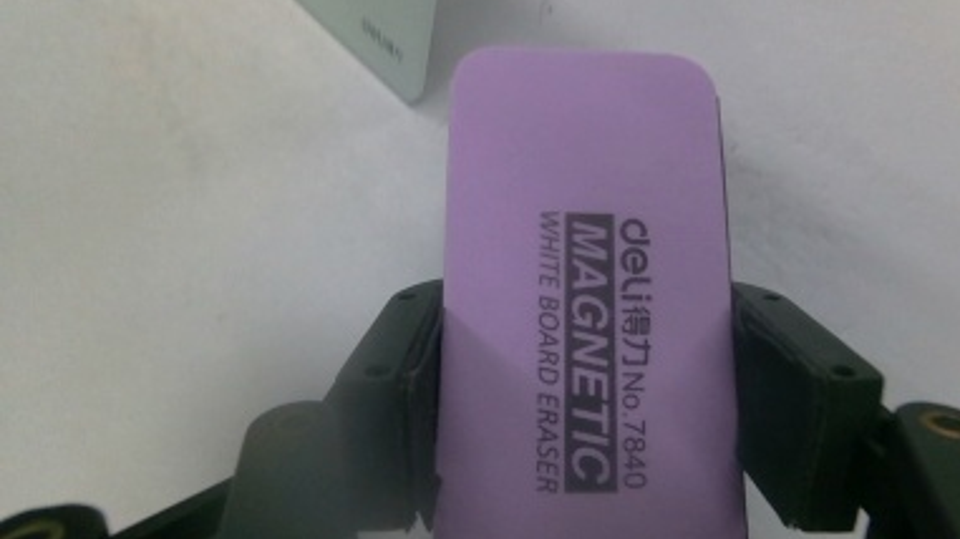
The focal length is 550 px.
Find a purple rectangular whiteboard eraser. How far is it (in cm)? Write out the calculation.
Location: (590, 494)
Opposite edges: (444, 318), (729, 318)
Size in the image = 729 - 444 = 285 px
True size ≈ 4.6 cm
Depth = focal length · true size / size in the image = 550 · 4.6 / 285 = 8.9 cm
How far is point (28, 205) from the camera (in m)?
0.173
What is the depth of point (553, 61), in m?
0.096
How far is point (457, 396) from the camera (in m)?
0.086
